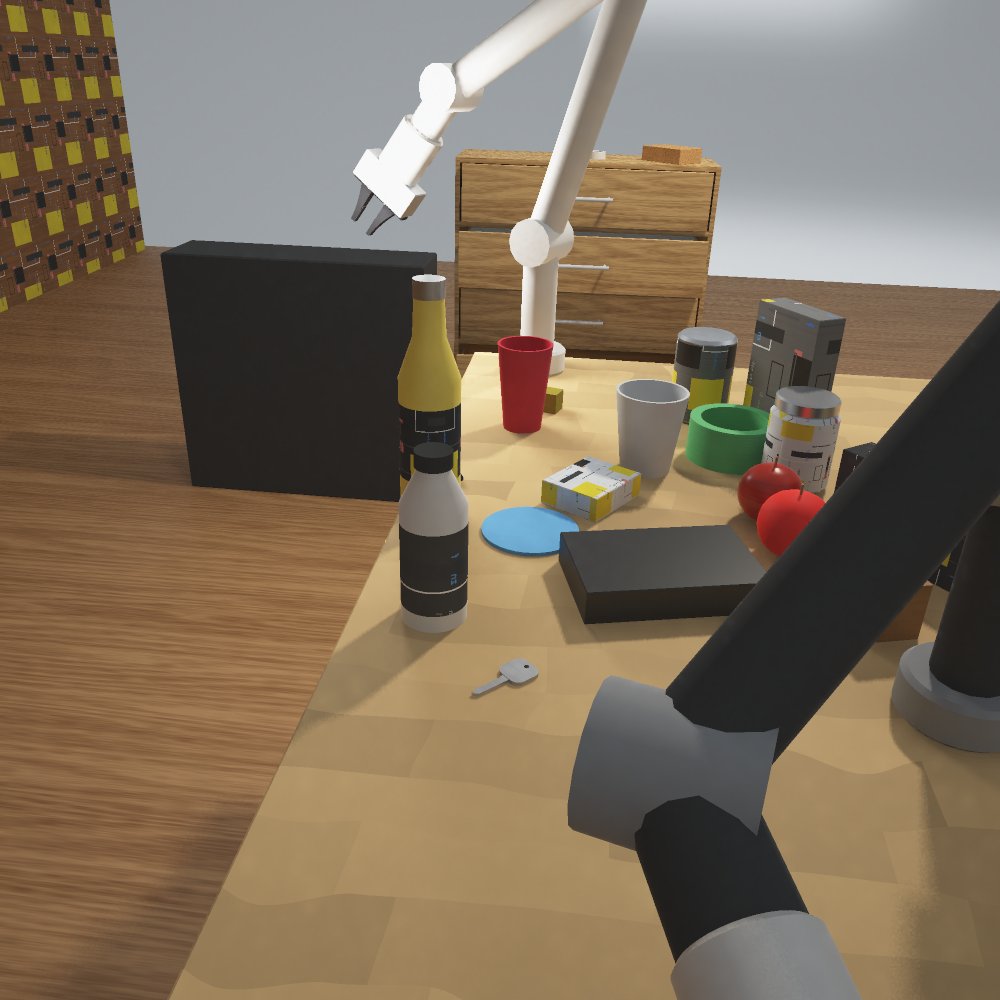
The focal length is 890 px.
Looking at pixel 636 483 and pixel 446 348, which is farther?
pixel 636 483

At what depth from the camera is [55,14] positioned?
432.2 cm

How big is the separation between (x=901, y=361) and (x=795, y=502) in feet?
10.919

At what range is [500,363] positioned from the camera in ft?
3.483

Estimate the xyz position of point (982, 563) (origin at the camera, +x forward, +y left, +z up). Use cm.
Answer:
(56.6, -30.7, -4.0)

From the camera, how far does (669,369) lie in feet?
4.378

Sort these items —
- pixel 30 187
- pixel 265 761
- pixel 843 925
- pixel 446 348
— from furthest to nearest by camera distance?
pixel 30 187 > pixel 265 761 > pixel 446 348 > pixel 843 925

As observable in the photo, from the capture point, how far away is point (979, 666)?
23.14 inches

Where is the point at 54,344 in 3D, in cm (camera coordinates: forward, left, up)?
(362.5, 181.2, 63.3)

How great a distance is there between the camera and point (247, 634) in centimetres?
186.1

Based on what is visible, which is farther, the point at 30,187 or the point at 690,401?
the point at 30,187

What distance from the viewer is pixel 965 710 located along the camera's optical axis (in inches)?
23.13

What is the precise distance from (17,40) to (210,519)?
309.8 centimetres

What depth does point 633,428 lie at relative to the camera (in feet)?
3.131

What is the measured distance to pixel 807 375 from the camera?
38.81 inches

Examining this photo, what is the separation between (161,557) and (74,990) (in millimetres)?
1132

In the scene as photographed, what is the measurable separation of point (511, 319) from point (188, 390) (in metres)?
0.916
